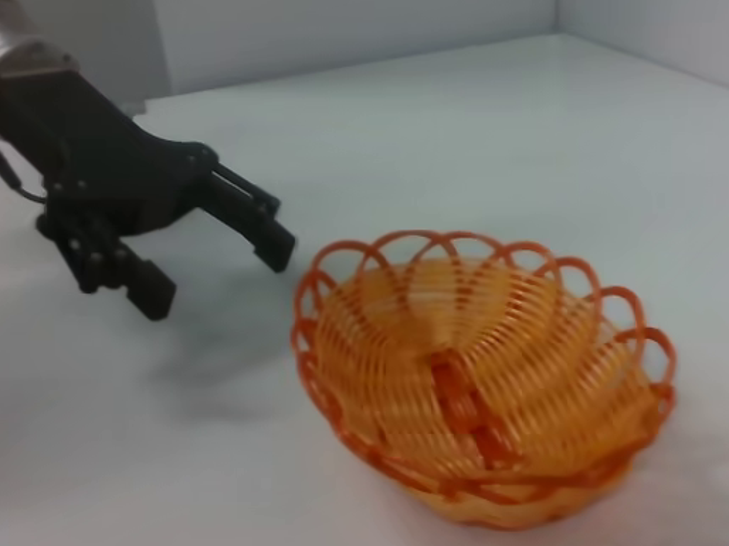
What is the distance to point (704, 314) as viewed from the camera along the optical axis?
0.375m

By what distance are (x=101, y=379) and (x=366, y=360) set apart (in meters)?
0.120

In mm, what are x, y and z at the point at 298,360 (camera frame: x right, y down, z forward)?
(-22, 30, 289)

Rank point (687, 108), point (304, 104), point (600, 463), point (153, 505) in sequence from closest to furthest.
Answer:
1. point (600, 463)
2. point (153, 505)
3. point (687, 108)
4. point (304, 104)

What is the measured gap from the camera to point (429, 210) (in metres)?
0.505

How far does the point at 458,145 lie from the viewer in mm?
602

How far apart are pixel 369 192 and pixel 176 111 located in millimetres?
278

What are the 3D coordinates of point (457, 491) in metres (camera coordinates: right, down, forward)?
(0.026, 0.061, 0.239)

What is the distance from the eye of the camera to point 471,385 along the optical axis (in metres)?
0.332

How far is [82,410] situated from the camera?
357 millimetres

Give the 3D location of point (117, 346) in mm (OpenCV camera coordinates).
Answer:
(-113, 34, 400)

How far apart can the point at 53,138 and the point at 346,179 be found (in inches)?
8.99

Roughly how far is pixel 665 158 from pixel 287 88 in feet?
1.202

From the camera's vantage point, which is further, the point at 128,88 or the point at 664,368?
the point at 128,88

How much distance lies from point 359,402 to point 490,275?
3.61 inches

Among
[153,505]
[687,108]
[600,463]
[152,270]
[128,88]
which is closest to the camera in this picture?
[600,463]

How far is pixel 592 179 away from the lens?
0.523m

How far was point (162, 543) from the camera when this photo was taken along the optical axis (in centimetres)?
28.5

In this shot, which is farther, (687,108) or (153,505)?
(687,108)

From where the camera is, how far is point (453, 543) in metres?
0.271

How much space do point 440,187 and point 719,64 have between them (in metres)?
0.277

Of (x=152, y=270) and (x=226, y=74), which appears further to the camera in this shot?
(x=226, y=74)

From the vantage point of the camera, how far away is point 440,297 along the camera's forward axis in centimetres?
37.4
